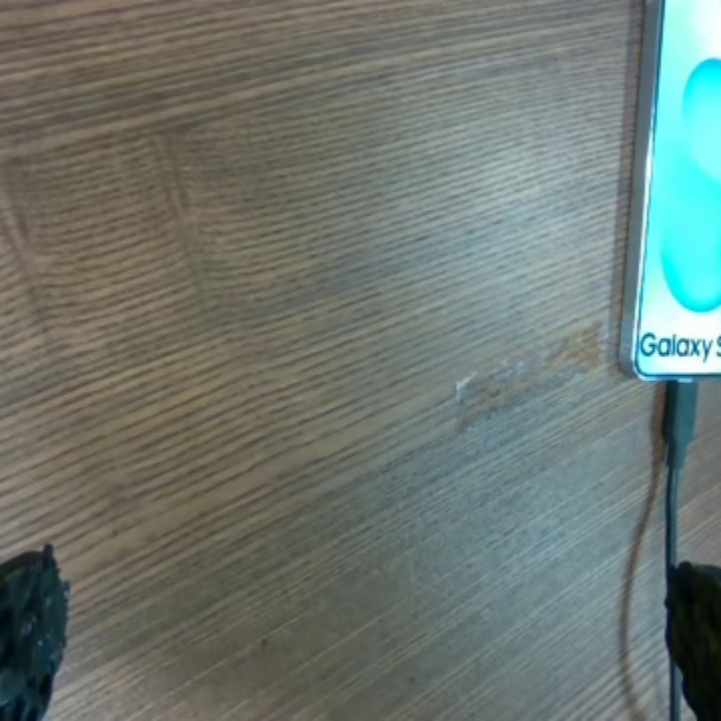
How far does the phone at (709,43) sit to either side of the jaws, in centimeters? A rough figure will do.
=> Right: 12 cm.
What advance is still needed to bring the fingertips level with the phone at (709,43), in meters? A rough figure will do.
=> Around 0.19 m.
